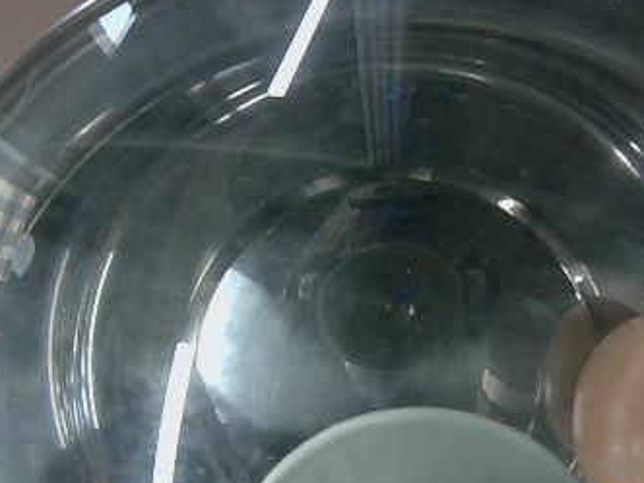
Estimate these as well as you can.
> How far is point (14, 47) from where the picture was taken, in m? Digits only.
0.310
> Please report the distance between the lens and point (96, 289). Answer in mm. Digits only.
248
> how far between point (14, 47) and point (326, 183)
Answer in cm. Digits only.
12.1
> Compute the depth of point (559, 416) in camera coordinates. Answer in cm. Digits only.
27.7
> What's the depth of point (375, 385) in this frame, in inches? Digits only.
11.3
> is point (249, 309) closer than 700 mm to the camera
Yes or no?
yes
